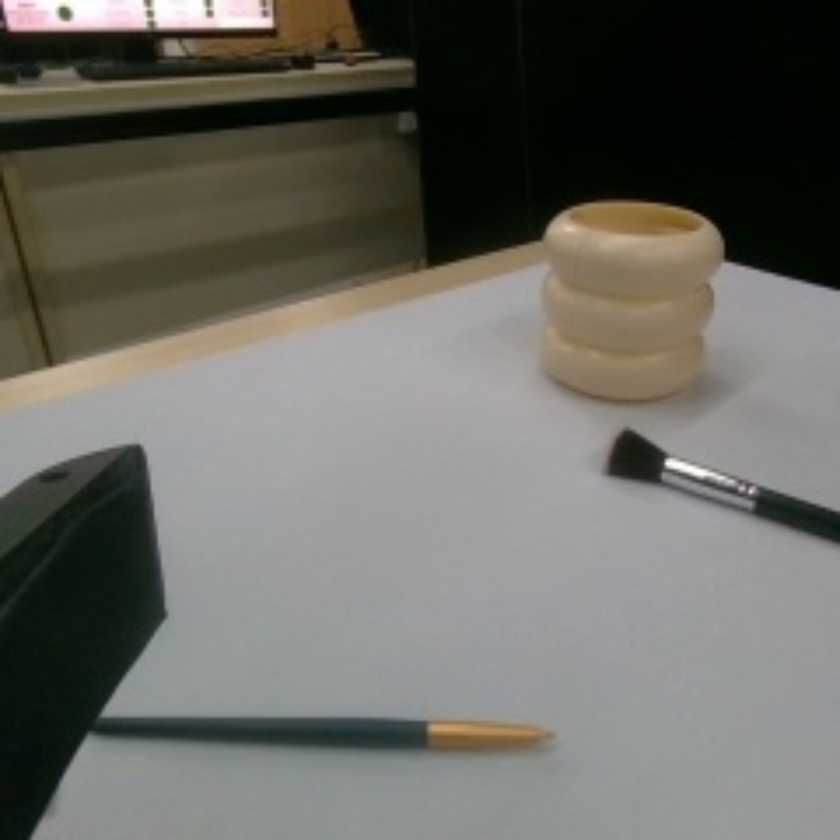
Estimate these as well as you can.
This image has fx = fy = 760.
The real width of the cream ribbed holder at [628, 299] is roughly 3.8 inches.
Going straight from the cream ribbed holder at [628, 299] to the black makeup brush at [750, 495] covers 5.0 inches.
